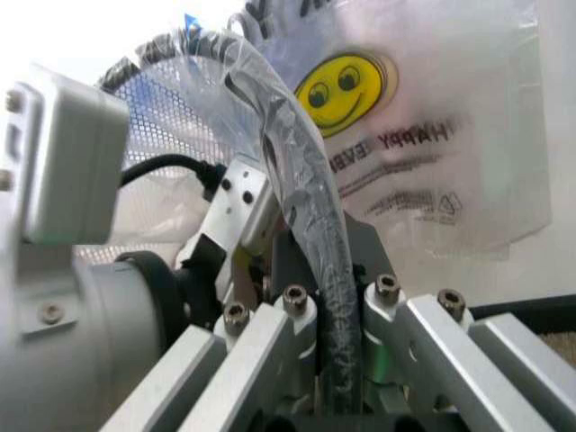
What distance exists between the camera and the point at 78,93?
0.092 m

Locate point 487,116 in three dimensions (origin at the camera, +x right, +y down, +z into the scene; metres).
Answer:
(0.186, -0.070, 0.263)

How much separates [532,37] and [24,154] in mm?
323

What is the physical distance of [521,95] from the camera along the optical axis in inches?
9.65

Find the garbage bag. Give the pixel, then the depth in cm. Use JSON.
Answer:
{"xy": [297, 153], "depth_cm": 10.0}

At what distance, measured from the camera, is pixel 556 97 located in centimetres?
28.4

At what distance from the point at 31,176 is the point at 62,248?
22 millimetres

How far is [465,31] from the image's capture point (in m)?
0.243

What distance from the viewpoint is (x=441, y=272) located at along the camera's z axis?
42.2 centimetres

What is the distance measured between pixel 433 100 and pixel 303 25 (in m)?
0.142

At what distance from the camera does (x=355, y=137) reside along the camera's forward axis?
0.334m

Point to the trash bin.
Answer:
(171, 117)

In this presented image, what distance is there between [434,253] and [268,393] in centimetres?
33.7

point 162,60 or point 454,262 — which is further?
point 454,262

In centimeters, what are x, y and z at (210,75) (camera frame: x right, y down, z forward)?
(-3.2, -4.6, 12.3)

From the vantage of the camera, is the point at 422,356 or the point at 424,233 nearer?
the point at 422,356

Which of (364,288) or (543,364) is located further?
(364,288)

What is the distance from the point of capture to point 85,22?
410 mm

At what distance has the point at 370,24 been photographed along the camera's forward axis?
28.0cm
